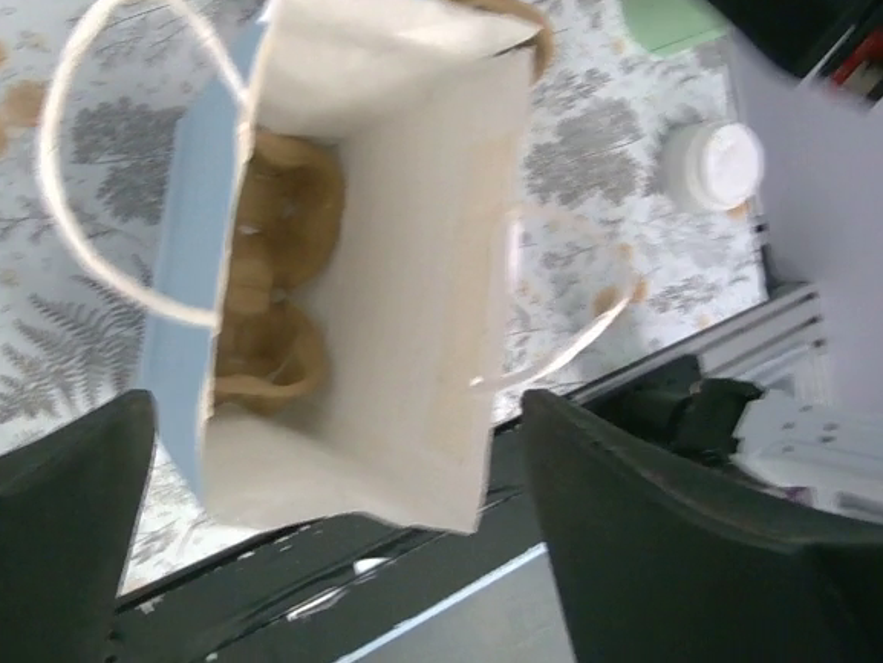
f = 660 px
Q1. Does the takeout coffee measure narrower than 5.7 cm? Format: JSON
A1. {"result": false}

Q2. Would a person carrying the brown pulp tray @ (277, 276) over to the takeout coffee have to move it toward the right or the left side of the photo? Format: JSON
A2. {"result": "right"}

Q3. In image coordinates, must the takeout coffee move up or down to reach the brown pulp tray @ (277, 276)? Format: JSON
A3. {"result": "down"}

